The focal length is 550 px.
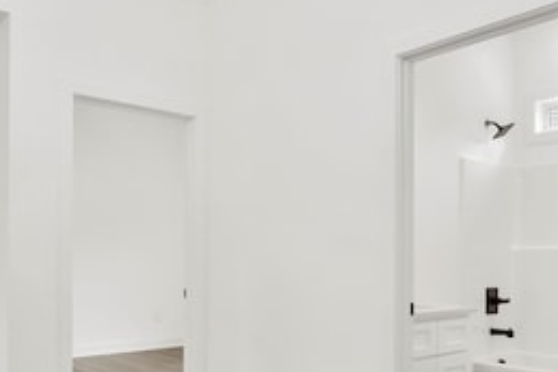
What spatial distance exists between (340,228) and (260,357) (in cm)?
96

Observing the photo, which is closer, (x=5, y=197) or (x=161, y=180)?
(x=5, y=197)

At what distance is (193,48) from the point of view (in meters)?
3.81

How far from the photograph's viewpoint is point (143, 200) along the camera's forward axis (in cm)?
723

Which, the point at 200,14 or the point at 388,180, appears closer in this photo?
the point at 388,180

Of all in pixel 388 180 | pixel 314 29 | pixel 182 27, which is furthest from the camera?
pixel 182 27

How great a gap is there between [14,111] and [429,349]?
8.52 feet

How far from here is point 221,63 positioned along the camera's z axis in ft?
12.2

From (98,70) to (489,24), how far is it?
2085 millimetres

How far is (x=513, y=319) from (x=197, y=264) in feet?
8.62

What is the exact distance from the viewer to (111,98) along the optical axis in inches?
130

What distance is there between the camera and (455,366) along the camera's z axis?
3.20 meters

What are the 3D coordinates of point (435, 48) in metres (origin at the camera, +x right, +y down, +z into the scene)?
(0.67, -0.58, 2.65)

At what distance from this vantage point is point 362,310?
2.71 meters

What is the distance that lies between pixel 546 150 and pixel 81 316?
515cm

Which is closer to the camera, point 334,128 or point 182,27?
point 334,128

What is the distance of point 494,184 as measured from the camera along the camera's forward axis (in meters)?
4.53

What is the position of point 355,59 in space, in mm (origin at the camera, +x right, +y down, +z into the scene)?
(356, -605, 2912)

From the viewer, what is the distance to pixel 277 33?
3.36 metres

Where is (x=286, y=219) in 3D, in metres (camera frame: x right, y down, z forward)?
(0.02, 0.21, 3.15)

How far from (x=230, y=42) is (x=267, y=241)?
52.7 inches

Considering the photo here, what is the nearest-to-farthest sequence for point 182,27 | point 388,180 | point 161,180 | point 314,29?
1. point 388,180
2. point 314,29
3. point 182,27
4. point 161,180

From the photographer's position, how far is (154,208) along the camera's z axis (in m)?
7.31
